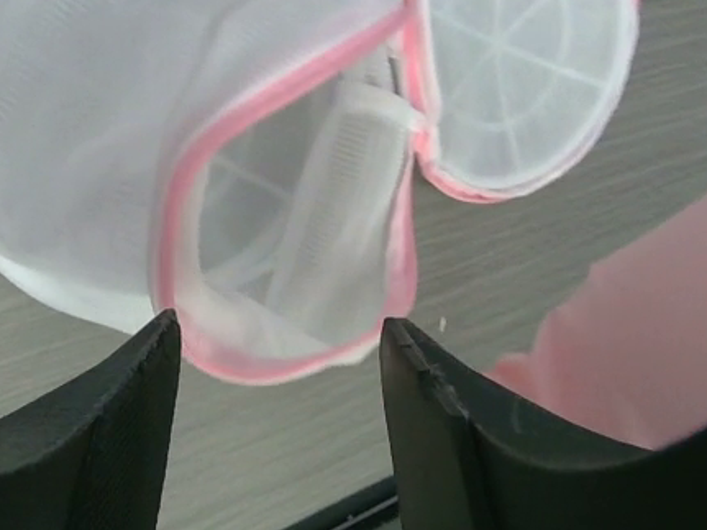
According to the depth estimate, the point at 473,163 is 35cm from the camera.
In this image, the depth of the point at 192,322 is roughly 17cm.
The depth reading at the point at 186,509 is 34cm.
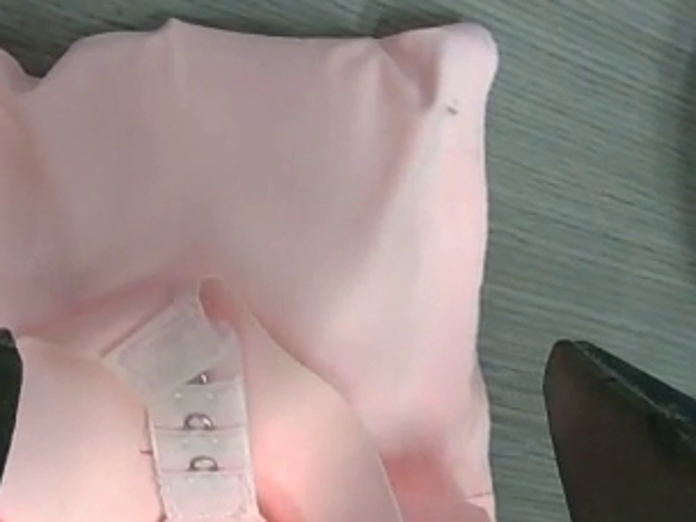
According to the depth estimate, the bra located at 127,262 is 18cm from the camera.
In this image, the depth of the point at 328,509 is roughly 19cm.
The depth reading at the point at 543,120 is 23cm.
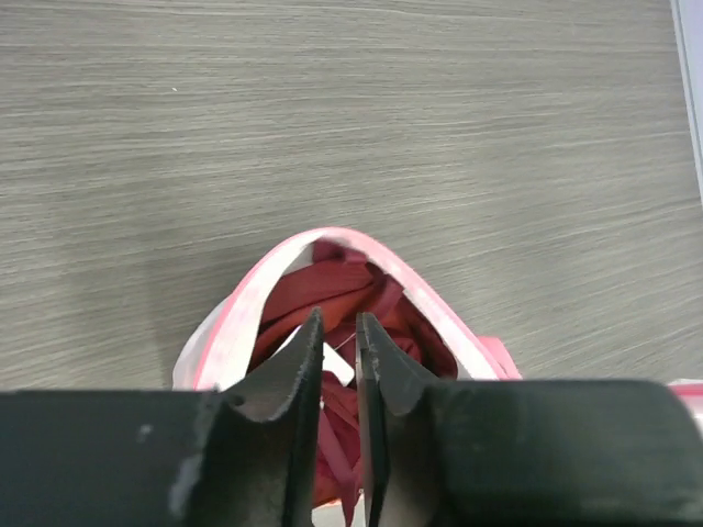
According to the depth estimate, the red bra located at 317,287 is 23cm from the camera.
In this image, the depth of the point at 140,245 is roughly 28cm.
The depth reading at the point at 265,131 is 31cm.
